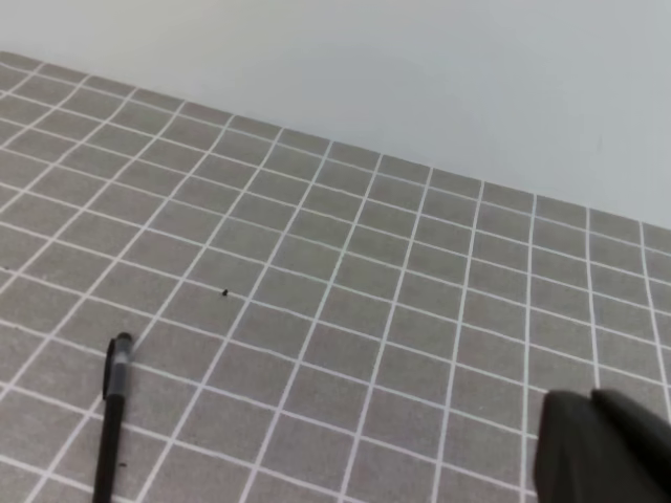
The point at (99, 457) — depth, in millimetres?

386

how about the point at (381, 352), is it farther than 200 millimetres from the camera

yes

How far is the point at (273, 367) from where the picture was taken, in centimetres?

47.1

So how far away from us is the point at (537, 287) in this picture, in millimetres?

614

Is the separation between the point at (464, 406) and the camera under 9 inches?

no

